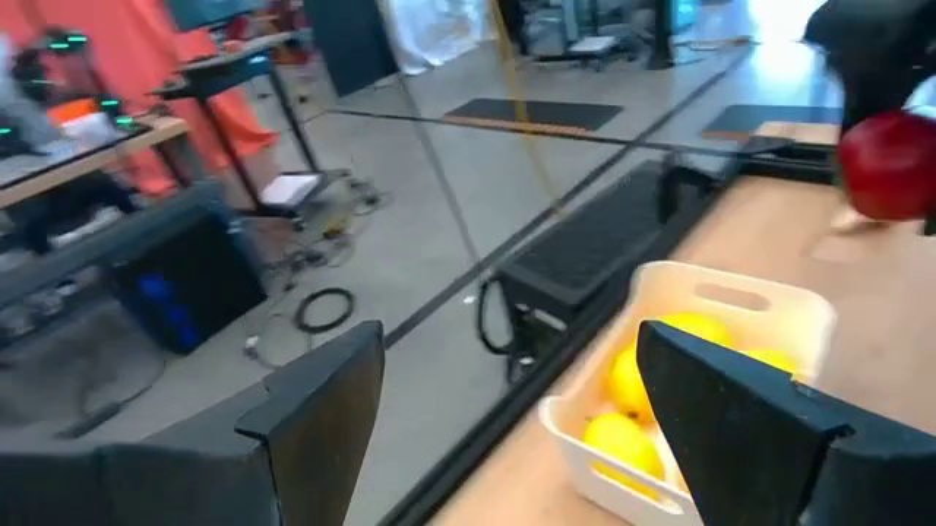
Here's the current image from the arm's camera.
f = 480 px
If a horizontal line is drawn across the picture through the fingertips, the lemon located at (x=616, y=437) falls below it.
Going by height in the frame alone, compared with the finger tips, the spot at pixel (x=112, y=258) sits higher.
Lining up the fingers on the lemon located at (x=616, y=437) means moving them 9 cm right and 16 cm down.
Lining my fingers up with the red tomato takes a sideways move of 23 cm right.
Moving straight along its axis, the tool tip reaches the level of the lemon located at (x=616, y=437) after 17 cm.
